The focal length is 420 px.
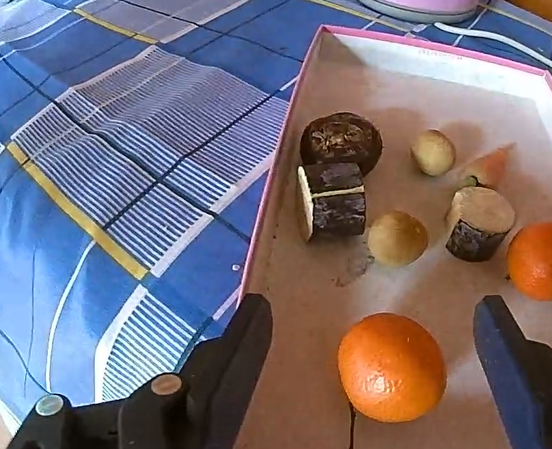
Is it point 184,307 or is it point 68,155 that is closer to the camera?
point 184,307

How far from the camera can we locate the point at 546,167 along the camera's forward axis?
9.05 inches

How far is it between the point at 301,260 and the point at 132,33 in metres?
0.283

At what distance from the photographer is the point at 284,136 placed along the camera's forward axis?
0.208m

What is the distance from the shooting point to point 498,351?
3.40 inches

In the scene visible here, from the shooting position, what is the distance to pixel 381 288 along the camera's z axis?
0.599 ft

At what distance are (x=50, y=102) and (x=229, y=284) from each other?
0.207 m

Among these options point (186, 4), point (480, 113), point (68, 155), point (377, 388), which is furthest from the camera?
point (186, 4)

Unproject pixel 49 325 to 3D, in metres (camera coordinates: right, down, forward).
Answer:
(-0.124, 0.055, 0.198)

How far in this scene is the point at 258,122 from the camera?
25.8cm

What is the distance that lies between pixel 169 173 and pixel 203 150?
25 mm

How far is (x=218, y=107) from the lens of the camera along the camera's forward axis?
267 millimetres

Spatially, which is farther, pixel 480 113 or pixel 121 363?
pixel 480 113

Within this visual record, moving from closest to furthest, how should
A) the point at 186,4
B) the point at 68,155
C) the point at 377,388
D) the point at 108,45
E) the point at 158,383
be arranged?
the point at 158,383, the point at 377,388, the point at 68,155, the point at 108,45, the point at 186,4

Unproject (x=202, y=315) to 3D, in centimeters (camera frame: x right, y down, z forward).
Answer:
(-3.2, 3.9, 17.7)

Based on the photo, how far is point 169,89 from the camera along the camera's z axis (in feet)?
0.922

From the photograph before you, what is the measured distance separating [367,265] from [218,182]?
90 mm

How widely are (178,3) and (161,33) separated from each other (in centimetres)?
7.0

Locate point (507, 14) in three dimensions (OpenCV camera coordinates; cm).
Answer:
(25.7, -24.3, 38.5)

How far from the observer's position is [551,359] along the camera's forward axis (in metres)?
0.074

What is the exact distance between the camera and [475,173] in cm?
20.1

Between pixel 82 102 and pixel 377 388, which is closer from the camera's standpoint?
pixel 377 388

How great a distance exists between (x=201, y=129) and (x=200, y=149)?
0.062 ft
